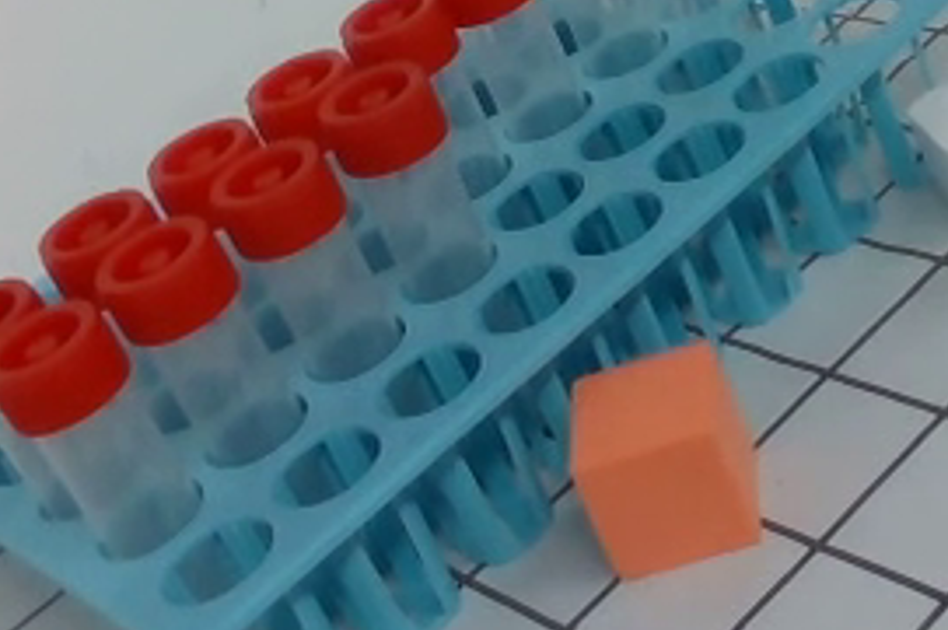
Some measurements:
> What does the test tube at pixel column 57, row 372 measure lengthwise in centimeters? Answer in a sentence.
End to end, the test tube at pixel column 57, row 372 spans about 6.0 centimetres.
